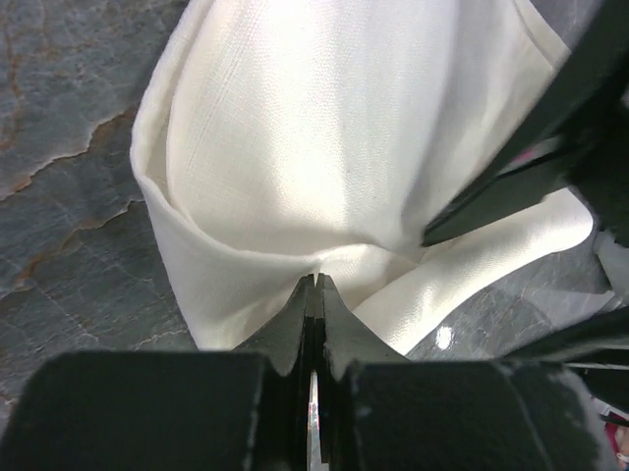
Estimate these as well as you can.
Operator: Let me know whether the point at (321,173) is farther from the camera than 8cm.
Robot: Yes.
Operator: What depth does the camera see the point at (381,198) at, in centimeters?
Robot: 17.9cm, roughly.
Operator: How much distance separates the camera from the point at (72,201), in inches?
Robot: Close to 4.2in.
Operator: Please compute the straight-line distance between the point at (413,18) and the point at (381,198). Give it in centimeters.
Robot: That's roughly 7.8cm.
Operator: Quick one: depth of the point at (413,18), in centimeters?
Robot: Depth: 16.3cm.
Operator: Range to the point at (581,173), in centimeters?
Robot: Around 17.3cm.
